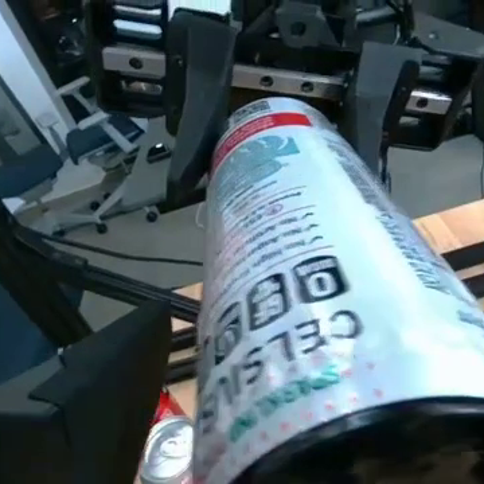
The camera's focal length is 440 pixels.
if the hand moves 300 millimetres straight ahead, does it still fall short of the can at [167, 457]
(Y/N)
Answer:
N.
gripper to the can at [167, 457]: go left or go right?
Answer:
Left.
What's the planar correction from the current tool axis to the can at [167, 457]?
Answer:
Left 97 millimetres; down 224 millimetres.
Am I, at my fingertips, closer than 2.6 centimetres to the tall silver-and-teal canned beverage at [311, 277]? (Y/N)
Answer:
N.
